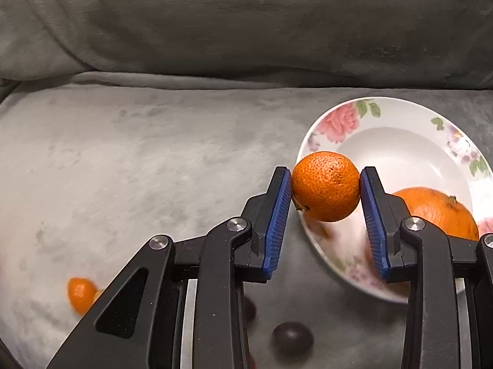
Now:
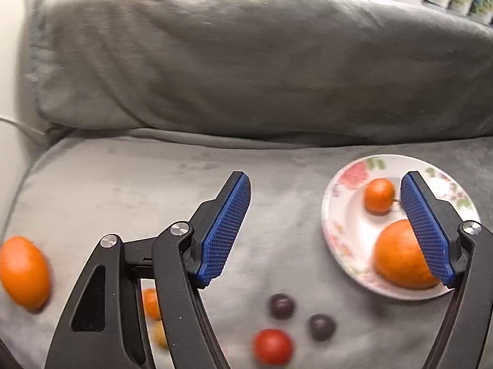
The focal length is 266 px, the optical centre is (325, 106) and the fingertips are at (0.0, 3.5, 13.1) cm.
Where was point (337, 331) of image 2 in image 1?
[314, 344]
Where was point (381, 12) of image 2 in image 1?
out of view
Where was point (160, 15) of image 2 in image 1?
out of view
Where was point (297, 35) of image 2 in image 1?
out of view
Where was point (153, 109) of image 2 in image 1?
[95, 47]
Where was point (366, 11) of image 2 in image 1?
out of view
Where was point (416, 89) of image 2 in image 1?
[419, 18]
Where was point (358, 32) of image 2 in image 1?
out of view
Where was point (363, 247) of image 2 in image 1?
[350, 223]
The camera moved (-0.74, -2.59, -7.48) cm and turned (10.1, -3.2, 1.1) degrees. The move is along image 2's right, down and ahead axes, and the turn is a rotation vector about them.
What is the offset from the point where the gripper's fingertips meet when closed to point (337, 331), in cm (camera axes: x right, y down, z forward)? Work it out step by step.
Same point in image 1: (314, 344)
Lens distortion: large, but it mostly cancels out here
Without the rotation = (314, 344) rotated by (-10.1, 3.2, -1.1) degrees = (334, 445)
Shift in y = 445 - 331 = 114 px
Pixels from centre = 445 - 106 = 339 px
Depth = (focal length * move down - pixels from centre * move ahead) / shift = (266 * (-2.59) - 339 * (-7.48)) / 114 = (-688.94 - (-2535.72)) / 114 = 1846.78 / 114 = 16.2 cm
Right of the camera ≈ 1.0 cm
Down from the camera ≈ 18.9 cm
From the fingertips = (right, down, depth) - fingertips = (1.0, 18.9, 16.2) - (0.0, 3.5, 13.1) = (1.0, 15.4, 3.1) cm
Is that point where the fingertips would close? no
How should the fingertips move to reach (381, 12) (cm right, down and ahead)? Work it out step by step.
Same point in image 1: out of view, so can't triangulate
Estimated depth ≈ 27.7 cm
Right of the camera ≈ 6.2 cm
Down from the camera ≈ -10.4 cm
From the fingertips = (right, down, depth) - fingertips = (6.2, -10.4, 27.7) - (0.0, 3.5, 13.1) = (6.2, -13.9, 14.6) cm
Is that point where the fingertips would close? no
